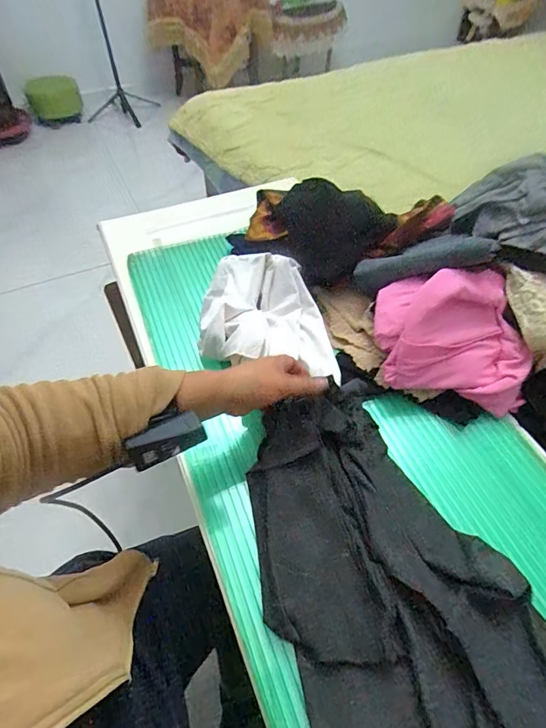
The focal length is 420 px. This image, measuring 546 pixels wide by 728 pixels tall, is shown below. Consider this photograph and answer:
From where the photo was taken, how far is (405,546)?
1.449ft

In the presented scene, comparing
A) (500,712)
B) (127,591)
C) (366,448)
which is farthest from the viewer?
(366,448)

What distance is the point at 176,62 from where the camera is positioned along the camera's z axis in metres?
2.102

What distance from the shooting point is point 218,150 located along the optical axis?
1167 mm

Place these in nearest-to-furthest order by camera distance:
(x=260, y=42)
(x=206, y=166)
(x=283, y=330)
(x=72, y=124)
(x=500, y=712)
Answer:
(x=500, y=712) → (x=283, y=330) → (x=206, y=166) → (x=72, y=124) → (x=260, y=42)

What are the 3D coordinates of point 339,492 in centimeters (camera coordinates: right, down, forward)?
(7.6, 14.7, 47.9)

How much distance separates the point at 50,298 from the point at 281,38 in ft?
5.770

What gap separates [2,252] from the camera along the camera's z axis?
1.512 meters

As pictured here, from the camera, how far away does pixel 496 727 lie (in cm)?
36.1

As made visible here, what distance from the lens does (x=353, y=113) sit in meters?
1.180

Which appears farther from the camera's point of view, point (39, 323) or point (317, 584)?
point (39, 323)

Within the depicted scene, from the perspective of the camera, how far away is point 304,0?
1.949 meters

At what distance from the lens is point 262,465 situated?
1.648 ft

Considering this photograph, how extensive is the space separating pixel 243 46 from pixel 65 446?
7.852ft

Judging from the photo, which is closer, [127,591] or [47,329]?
[127,591]

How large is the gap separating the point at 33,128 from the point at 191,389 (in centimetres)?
193.5

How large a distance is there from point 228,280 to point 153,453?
0.361m

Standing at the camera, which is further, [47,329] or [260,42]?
[260,42]

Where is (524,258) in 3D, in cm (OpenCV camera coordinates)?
(32.0, -13.4, 53.4)

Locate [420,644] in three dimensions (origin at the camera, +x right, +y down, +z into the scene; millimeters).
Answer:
(138, 263, 393)

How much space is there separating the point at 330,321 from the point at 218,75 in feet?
7.125

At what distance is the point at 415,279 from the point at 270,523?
0.370 meters

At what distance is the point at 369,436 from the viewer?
0.521 metres
